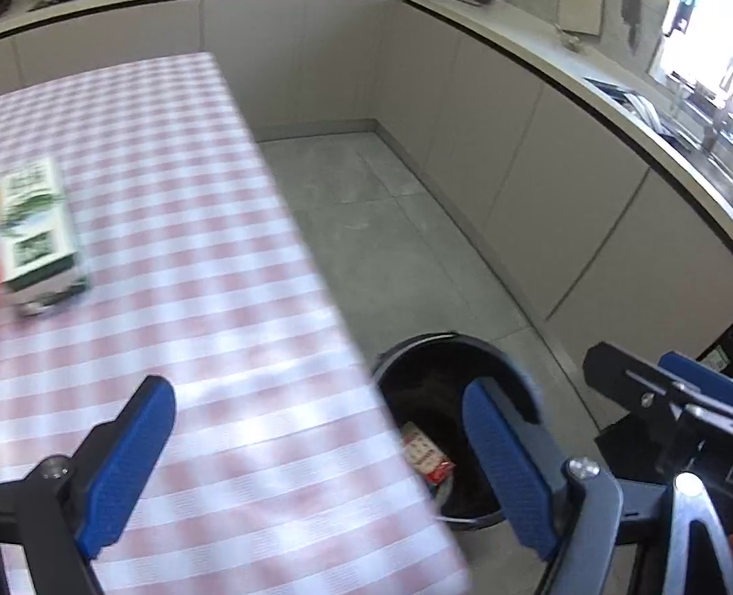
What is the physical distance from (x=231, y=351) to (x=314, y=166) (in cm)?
173.7

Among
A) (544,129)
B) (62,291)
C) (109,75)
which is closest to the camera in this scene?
(62,291)

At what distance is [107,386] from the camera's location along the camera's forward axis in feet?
0.648

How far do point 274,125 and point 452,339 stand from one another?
1684 mm

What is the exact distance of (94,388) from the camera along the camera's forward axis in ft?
0.639

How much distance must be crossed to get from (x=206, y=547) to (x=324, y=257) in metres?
1.369

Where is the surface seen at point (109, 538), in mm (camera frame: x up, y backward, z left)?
(-52, -64, 51)

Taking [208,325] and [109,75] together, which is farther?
[109,75]

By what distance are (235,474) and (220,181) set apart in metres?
0.238

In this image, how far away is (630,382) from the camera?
0.114m

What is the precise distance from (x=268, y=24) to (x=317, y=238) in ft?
3.053

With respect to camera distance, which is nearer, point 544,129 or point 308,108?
point 544,129

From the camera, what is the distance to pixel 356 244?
1.574 m

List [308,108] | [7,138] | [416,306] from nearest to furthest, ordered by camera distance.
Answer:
[7,138] < [416,306] < [308,108]

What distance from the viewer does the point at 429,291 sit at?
1.494 meters

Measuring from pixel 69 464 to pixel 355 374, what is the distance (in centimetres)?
18.1

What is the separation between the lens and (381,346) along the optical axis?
4.304ft

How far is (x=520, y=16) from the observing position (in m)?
1.480

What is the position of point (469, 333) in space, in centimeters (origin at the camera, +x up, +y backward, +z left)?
(-12.7, -141.2, -35.9)

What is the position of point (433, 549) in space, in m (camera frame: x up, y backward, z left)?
(-0.127, -0.182, -0.037)

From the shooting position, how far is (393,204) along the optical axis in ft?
5.825

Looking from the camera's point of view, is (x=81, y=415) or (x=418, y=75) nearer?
(x=81, y=415)

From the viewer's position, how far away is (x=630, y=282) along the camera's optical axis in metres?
1.012
